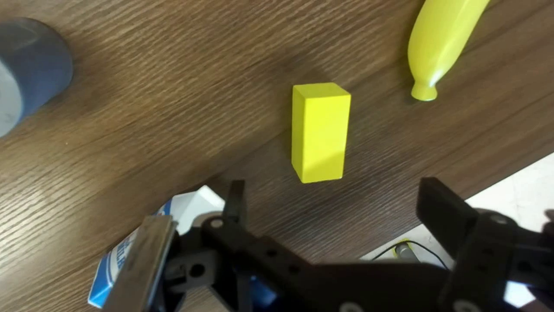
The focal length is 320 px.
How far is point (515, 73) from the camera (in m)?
0.24
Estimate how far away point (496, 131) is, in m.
0.27
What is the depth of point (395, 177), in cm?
26.6
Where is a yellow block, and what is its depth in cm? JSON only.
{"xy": [320, 99], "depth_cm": 18.2}
